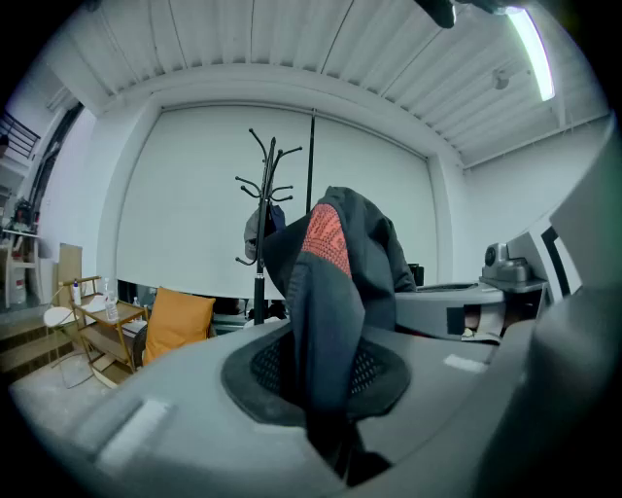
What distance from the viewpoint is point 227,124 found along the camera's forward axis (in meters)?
1.027

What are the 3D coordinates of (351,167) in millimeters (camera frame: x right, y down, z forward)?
(388, -774, 1301)

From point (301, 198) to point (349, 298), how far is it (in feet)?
3.776

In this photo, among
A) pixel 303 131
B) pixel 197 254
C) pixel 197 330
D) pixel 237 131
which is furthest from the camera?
pixel 303 131

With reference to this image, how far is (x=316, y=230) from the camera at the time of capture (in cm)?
9.0

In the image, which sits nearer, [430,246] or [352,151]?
[352,151]

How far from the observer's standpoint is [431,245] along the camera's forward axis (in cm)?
153.3

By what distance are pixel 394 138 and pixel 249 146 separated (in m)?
1.723

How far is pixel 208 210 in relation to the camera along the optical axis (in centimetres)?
96.1

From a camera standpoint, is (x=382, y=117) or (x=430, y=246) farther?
(x=430, y=246)

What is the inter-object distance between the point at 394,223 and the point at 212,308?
169.5 centimetres

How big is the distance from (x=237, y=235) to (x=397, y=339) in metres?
1.117

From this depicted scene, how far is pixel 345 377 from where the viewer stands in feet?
0.243

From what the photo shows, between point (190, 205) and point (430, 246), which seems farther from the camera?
point (430, 246)

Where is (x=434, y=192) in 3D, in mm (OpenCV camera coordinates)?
(1706, -762, 1605)

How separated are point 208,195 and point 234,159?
0.372m

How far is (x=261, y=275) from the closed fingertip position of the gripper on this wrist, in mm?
616

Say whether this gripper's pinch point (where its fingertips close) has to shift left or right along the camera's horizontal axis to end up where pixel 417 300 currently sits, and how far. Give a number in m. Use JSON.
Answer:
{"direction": "right", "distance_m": 0.068}

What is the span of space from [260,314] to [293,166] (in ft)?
3.711

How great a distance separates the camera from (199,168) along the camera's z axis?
0.953 m

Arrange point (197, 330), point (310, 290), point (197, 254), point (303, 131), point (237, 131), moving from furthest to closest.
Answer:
point (303, 131) → point (237, 131) → point (197, 254) → point (197, 330) → point (310, 290)

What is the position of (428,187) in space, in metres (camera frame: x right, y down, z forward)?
(1.600, -0.824, 1.619)

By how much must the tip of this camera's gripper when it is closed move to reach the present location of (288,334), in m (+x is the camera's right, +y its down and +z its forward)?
(-0.023, 0.003, -0.023)

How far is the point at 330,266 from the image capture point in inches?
3.27

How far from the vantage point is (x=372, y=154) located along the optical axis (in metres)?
1.397

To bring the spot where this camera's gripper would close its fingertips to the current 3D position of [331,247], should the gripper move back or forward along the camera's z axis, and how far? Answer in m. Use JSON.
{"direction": "back", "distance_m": 0.024}

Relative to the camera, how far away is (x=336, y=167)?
1.258m
